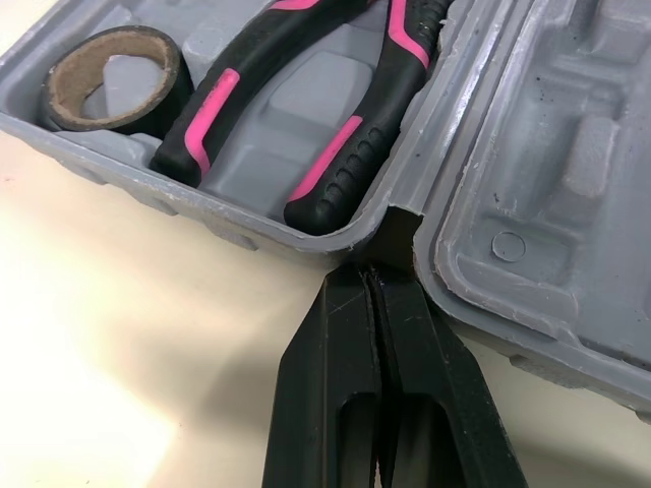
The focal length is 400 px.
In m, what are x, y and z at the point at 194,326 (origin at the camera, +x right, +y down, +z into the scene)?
(-0.033, 0.021, 0.098)

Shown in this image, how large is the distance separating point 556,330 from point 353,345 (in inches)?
1.55

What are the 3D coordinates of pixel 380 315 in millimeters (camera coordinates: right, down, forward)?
(10, 14, 75)

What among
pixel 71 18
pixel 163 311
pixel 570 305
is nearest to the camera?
pixel 570 305

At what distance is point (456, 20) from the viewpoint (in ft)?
0.372

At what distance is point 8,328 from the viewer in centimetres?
10.1

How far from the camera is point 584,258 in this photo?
9.1 centimetres

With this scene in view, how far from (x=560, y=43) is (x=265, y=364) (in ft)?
0.384

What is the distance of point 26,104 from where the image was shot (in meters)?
0.116

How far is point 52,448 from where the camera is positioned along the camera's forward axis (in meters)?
0.089

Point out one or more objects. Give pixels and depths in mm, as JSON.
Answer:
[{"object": "black tape roll", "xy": [112, 77], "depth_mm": 123}]

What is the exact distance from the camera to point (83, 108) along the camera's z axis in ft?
0.388

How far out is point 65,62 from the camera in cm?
12.4

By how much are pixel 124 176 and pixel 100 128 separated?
21 mm

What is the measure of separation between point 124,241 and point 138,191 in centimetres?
1.5

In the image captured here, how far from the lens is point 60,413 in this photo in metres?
0.092

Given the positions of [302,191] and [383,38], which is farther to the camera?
[383,38]
